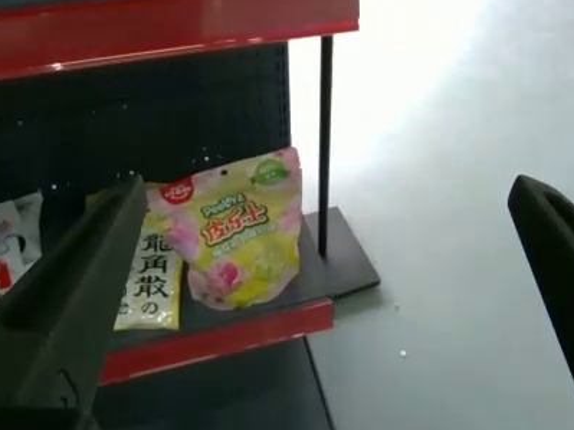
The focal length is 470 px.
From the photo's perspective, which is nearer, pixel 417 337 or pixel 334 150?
pixel 417 337

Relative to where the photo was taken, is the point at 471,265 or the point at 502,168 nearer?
the point at 471,265

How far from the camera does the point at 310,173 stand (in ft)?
5.21

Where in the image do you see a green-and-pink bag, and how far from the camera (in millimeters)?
(242, 229), 573 millimeters

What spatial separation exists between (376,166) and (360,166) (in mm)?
53

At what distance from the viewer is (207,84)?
727 millimetres

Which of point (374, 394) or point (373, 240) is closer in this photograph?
point (374, 394)

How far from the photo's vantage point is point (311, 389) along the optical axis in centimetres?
97.0

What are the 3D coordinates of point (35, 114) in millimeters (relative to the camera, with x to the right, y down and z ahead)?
(-367, -147, 693)

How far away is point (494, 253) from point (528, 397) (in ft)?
1.34

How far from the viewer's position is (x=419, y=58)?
2005 mm

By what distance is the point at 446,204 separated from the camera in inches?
57.84

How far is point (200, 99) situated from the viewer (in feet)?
2.43

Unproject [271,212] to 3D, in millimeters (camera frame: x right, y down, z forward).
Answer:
(-19, -4, 574)

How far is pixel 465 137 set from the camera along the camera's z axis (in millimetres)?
1686

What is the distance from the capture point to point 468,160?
5.274 ft

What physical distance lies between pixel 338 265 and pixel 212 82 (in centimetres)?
70.5

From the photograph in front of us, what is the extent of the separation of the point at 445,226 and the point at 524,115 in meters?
0.69
